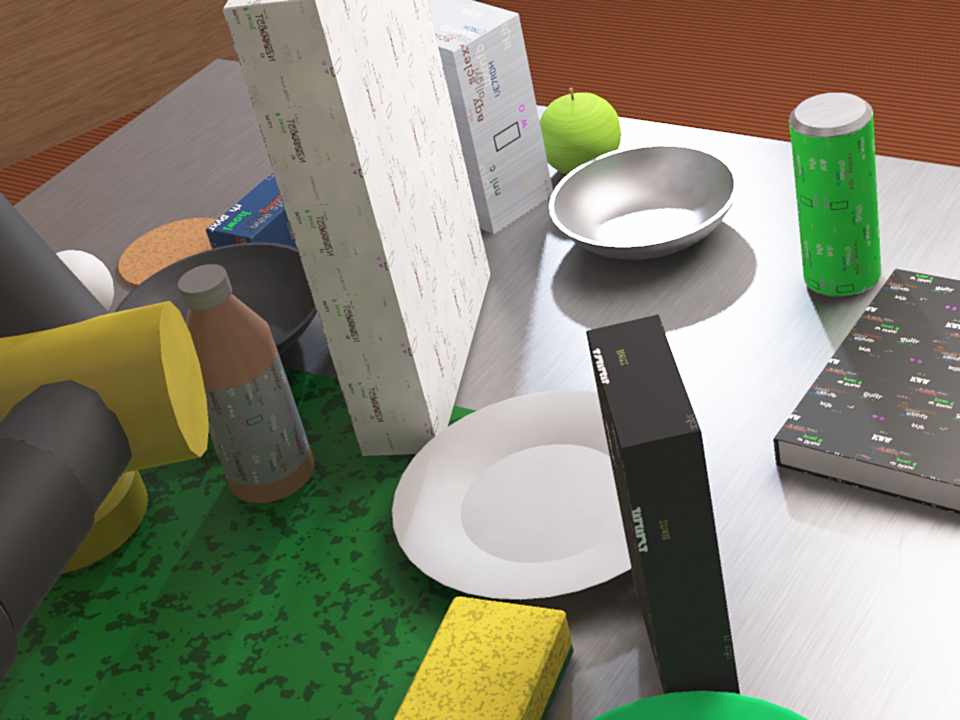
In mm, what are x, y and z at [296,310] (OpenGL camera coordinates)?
(-137, 37, -1196)

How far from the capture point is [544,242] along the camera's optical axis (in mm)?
1226

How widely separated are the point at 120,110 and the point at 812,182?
281.2 centimetres

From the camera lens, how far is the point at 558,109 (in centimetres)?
126.2

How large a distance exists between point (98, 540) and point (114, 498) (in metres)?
0.03

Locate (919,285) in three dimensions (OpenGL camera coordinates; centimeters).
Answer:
(28.9, 4.9, -105.4)

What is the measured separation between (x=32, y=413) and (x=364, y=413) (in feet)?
1.06

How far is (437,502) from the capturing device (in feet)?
3.25

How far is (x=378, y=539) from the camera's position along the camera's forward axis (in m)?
0.99

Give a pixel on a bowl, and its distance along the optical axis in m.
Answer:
(644,200), 1.237 m

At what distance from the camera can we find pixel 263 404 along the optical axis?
1.00m

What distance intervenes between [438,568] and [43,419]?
0.29m

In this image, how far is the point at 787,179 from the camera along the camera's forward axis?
4.034 feet

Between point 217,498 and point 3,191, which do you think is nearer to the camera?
point 217,498

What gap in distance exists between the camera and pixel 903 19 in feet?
10.74

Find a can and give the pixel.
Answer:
(836, 194)

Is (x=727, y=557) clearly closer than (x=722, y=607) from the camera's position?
No

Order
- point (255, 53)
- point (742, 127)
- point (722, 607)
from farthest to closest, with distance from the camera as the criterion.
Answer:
point (742, 127), point (255, 53), point (722, 607)

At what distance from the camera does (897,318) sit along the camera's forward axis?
3.382 ft
